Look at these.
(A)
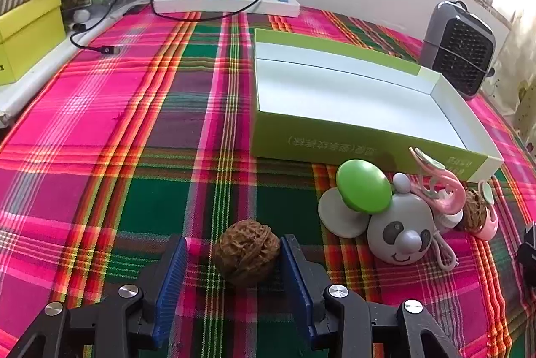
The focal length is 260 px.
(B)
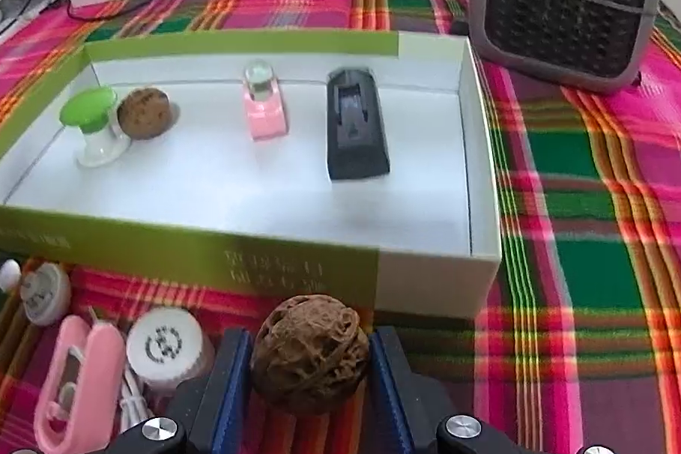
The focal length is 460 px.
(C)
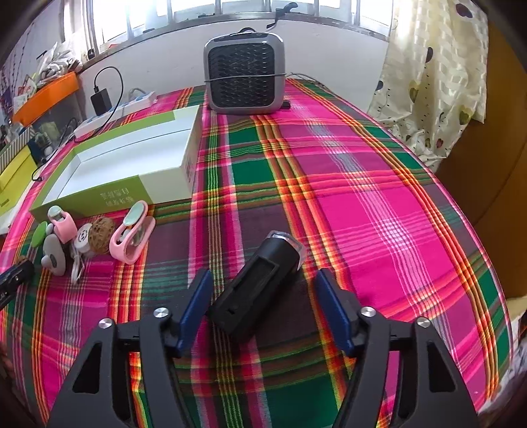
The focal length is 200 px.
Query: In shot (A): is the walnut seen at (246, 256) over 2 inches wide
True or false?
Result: false
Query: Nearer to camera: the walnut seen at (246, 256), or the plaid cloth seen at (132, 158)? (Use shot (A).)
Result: walnut
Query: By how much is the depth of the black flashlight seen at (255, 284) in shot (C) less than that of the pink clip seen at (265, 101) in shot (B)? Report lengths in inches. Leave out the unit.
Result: 4.4
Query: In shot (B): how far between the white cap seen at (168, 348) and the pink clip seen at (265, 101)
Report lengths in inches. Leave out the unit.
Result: 5.0
